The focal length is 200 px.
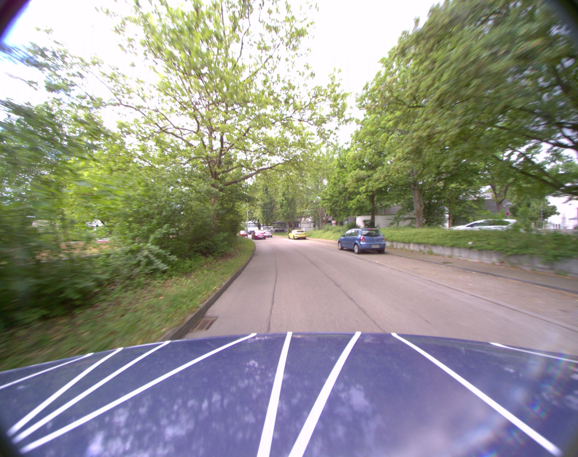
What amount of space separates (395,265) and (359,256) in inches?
104

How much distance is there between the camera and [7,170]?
10.7 ft

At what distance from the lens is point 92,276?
420cm

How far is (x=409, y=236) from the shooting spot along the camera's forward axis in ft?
41.1

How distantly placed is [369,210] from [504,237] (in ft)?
52.9

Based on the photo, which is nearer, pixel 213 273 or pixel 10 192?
pixel 10 192

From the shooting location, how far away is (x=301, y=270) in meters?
8.52

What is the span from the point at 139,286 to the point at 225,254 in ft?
21.9

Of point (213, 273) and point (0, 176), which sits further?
point (213, 273)

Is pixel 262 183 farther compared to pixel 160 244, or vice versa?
pixel 262 183

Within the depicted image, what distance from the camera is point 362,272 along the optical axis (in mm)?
7805

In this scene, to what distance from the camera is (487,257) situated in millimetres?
7463

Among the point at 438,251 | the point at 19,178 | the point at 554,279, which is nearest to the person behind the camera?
the point at 19,178

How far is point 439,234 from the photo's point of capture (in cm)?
1036

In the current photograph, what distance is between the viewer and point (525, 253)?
6377mm

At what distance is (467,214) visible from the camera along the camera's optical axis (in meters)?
31.5

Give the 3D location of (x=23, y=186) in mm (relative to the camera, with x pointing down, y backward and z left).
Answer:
(-810, -3713, 4875)

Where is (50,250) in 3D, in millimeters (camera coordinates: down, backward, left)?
(399, -4227, 4995)

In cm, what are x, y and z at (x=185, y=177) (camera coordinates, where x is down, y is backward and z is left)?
(-146, -552, 285)

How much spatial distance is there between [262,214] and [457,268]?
44885mm

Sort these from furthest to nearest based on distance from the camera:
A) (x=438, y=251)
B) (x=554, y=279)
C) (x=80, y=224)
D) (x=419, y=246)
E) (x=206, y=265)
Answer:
1. (x=419, y=246)
2. (x=438, y=251)
3. (x=206, y=265)
4. (x=554, y=279)
5. (x=80, y=224)

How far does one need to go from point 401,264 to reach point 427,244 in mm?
2695

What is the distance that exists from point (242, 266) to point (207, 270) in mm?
2083
